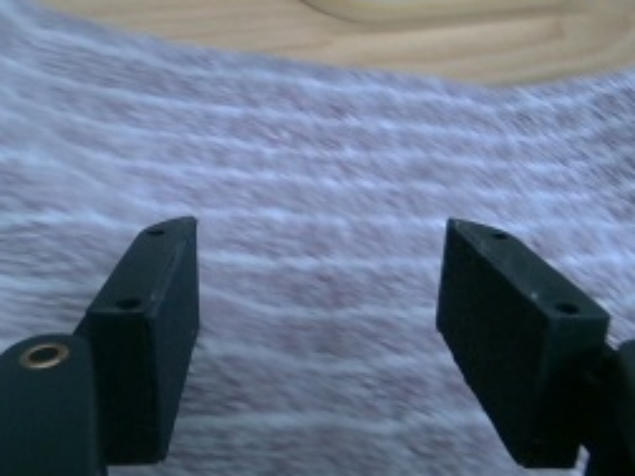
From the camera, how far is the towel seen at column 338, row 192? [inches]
Roughly 6.7 inches.

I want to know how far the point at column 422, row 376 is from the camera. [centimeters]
About 14.1 centimeters.

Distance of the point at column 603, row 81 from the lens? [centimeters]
Close to 25.1 centimeters.

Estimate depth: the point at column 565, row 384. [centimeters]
The point at column 565, row 384 sits about 7.5 centimeters away.

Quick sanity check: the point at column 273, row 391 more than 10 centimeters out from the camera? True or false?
true

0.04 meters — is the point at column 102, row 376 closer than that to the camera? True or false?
false

